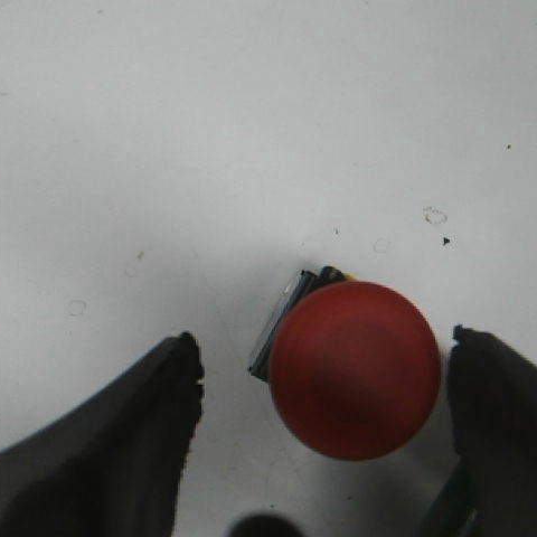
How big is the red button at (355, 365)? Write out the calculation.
Physical size ~ 3.8 cm
Edges: (355, 282), (355, 459)
Apparent size = 459 - 282 = 177 px
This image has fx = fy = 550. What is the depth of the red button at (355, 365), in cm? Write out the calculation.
Depth = focal length * physical size / apparent size = 550 * 3.8 / 177 = 11.8 cm
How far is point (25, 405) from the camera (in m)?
0.177
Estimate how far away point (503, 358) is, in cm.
10.3
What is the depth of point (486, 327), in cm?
20.6
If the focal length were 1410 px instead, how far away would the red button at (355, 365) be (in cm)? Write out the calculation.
Depth = focal length * physical size / apparent size = 1410 * 3.8 / 177 = 30.3 cm
